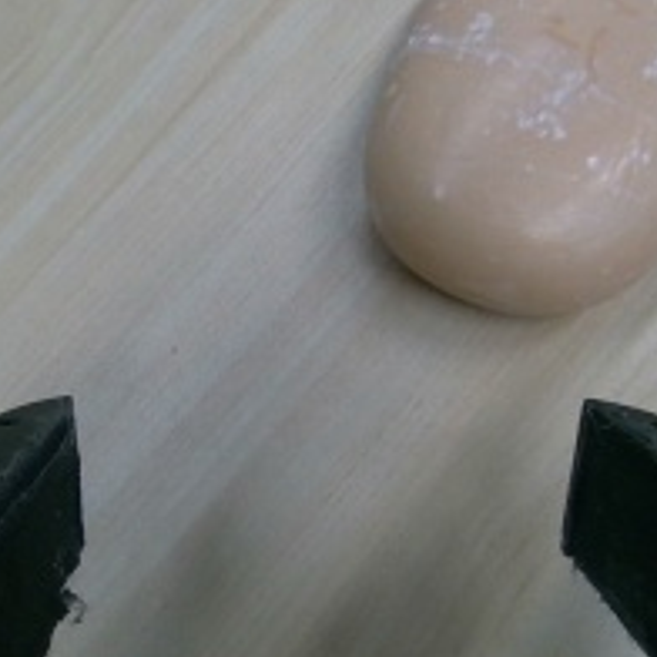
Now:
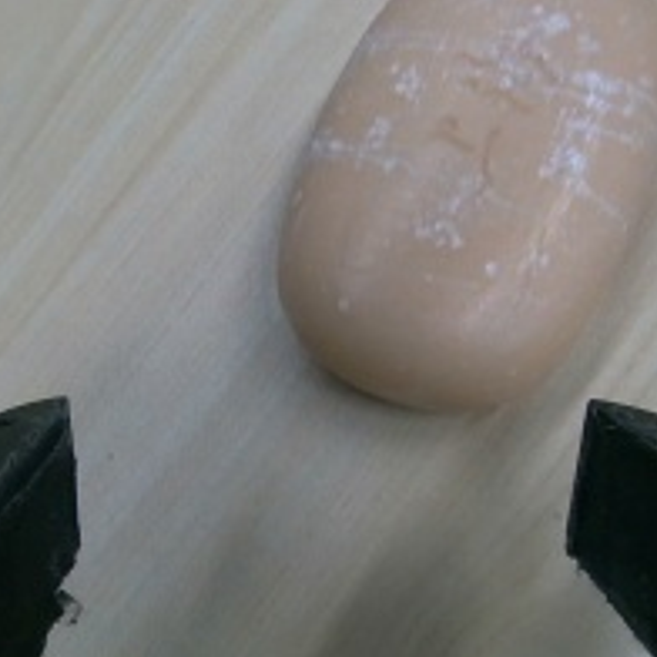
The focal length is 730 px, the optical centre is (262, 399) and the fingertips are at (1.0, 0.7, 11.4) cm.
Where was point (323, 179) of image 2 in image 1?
[420, 71]
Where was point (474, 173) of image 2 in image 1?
[579, 68]
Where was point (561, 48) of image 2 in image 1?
out of view
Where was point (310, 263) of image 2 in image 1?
[404, 152]
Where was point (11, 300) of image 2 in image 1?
[76, 192]
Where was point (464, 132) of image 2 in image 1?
[569, 29]
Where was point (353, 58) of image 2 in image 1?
out of view
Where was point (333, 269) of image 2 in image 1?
[429, 158]
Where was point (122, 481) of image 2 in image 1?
[185, 374]
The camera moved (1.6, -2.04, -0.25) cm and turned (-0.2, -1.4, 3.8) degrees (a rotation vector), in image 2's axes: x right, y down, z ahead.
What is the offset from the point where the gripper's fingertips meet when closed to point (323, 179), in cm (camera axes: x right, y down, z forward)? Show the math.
Match in image 1: (420, 71)
Lens distortion: small
With the camera's turn undone = (420, 71) rotated by (0.2, 1.4, -3.8) degrees = (417, 56)
Disparity in y = 56 - 179 = -123 px
Pixels from centre = 56 - 399 = -343 px
Depth = (focal length * move down - pixels from centre * move ahead) / disparity = (730 * (-2.04) - (-343) * (-0.25)) / (-123) = (-1489.2 - 85.75) / (-123) = -1574.95 / (-123) = 12.8 cm
Right of the camera = (x - centre x) * depth / focal length = (323 - 262) * 12.8 / 730 = 1.1 cm
Down from the camera = (y - centre y) * depth / focal length = (179 - 399) * 12.8 / 730 = -3.9 cm
Offset = (right, down, depth) - fingertips = (1.1, -3.9, 12.8) - (1.0, 0.7, 11.4) = (0.1, -4.6, 1.4) cm
Between the fingers? no
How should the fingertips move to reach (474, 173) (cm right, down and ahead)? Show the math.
Match in image 1: (579, 68)
Lens distortion: small
With the camera's turn undone = (579, 68) rotated by (0.2, 1.4, -3.8) degrees = (578, 40)
Disparity in y = 40 - 173 = -133 px
Pixels from centre = 40 - 399 = -359 px
Depth = (focal length * move down - pixels from centre * move ahead) / disparity = (730 * (-2.04) - (-359) * (-0.25)) / (-133) = (-1489.2 - 89.75) / (-133) = -1578.95 / (-133) = 11.9 cm
Right of the camera = (x - centre x) * depth / focal length = (474 - 262) * 11.9 / 730 = 3.5 cm
Down from the camera = (y - centre y) * depth / focal length = (173 - 399) * 11.9 / 730 = -3.7 cm
Offset = (right, down, depth) - fingertips = (3.5, -3.7, 11.9) - (1.0, 0.7, 11.4) = (2.5, -4.4, 0.5) cm
Between the fingers? no
